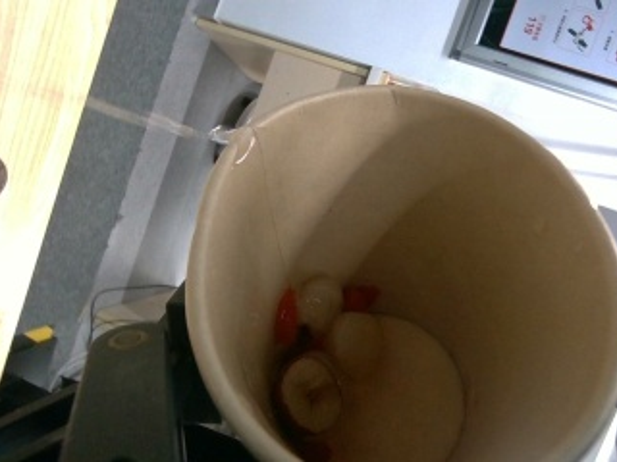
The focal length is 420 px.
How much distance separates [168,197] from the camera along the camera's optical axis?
1.851 m

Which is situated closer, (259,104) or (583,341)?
(583,341)

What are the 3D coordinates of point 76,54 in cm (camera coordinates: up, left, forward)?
(17.2, 22.5, 42.5)

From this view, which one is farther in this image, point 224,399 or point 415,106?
point 415,106

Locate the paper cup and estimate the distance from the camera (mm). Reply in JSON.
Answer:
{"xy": [475, 239], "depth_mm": 112}

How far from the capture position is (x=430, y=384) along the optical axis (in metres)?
0.134

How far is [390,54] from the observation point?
140.7 cm

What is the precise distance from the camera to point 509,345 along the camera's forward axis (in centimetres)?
10.1

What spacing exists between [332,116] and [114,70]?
4.706 feet

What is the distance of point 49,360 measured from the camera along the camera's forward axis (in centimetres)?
154.4

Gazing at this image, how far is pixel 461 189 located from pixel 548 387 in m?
0.052

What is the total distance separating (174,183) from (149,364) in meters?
1.883

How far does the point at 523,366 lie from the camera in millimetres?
90

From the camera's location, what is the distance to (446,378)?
13.6cm

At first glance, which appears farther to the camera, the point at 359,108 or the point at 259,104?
the point at 259,104

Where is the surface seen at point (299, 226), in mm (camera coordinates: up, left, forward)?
(1, 2, 115)

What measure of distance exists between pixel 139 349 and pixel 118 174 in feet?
5.211

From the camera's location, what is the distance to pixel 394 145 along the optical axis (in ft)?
0.347
